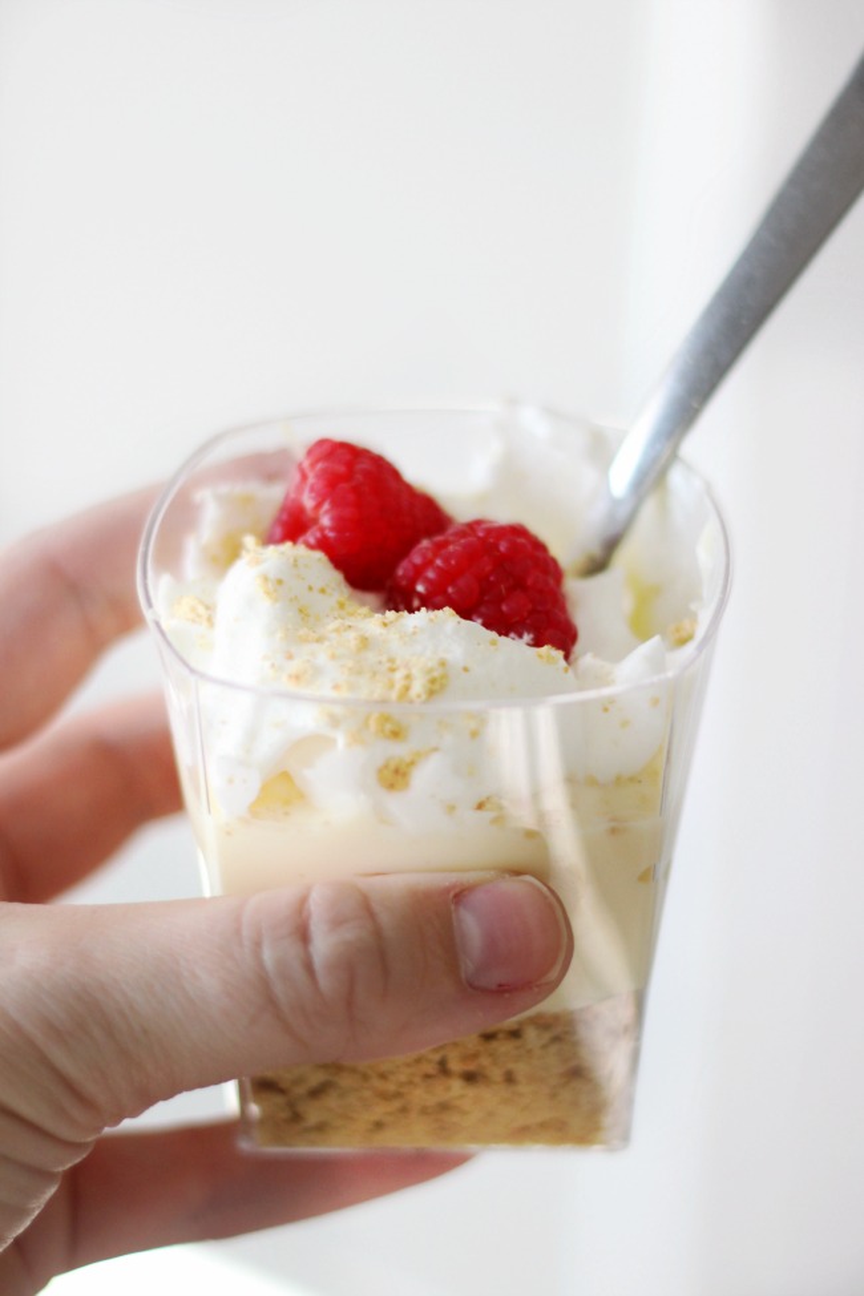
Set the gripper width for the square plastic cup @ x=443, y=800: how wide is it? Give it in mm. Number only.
54
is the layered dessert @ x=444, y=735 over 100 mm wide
No
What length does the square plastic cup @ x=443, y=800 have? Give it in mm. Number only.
81
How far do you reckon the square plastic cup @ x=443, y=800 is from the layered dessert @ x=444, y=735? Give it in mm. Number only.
8
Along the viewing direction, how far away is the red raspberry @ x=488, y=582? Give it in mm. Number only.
246
